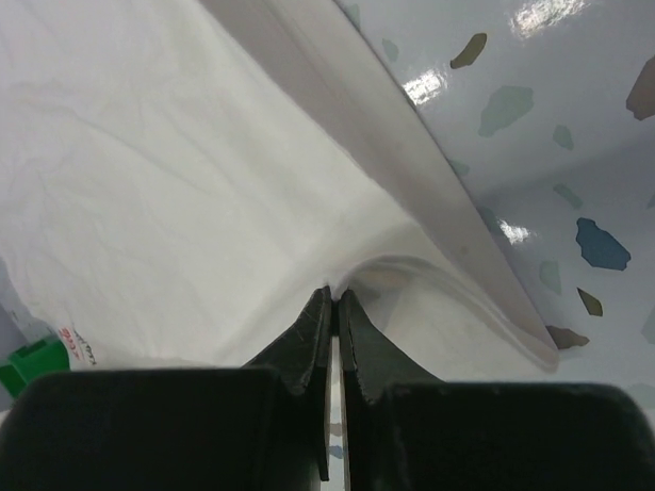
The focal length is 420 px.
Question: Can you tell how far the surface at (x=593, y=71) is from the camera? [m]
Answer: Around 0.117 m.

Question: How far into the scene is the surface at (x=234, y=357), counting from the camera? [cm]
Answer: The depth is 32.2 cm.

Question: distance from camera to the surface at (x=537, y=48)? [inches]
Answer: The surface at (x=537, y=48) sits about 4.8 in away.

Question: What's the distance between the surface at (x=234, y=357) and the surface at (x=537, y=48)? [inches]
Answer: About 11.0 in apart.

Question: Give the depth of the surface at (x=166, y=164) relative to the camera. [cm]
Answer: Roughly 25.9 cm from the viewpoint.

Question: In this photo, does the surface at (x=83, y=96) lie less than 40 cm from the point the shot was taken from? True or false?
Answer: True.

